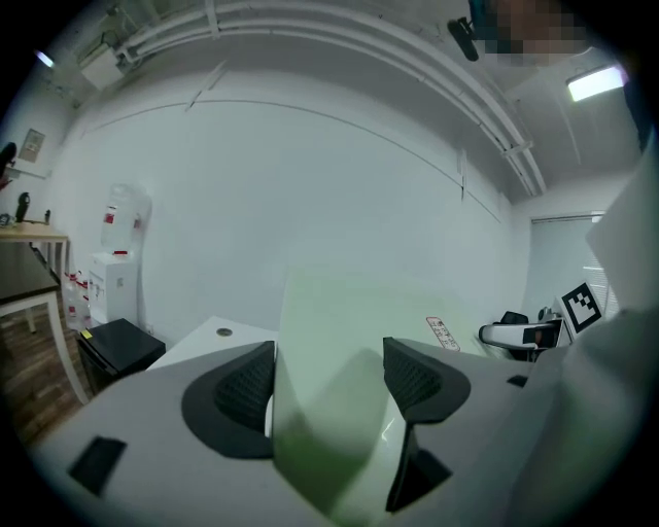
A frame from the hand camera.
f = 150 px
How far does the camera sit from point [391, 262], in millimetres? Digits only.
1022
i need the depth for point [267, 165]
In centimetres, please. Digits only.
82.8
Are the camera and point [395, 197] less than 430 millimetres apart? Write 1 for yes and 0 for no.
0
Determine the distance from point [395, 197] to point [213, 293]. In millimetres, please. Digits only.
1362
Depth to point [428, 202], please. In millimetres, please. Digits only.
1054
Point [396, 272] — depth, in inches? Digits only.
40.7
